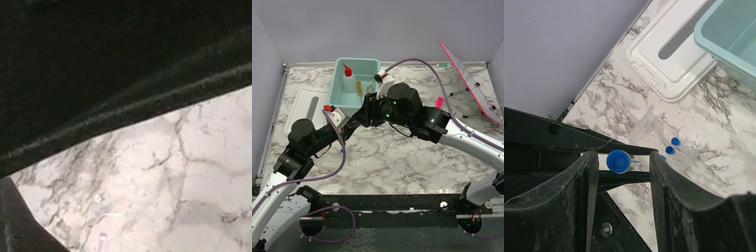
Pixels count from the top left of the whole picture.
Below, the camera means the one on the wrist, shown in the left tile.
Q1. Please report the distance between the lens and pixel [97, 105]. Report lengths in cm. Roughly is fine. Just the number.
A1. 9

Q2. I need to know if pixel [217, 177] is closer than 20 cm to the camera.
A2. No

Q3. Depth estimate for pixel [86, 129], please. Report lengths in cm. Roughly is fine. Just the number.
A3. 9

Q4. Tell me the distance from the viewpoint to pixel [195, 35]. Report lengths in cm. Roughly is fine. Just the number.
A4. 9

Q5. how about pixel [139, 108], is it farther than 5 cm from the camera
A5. Yes

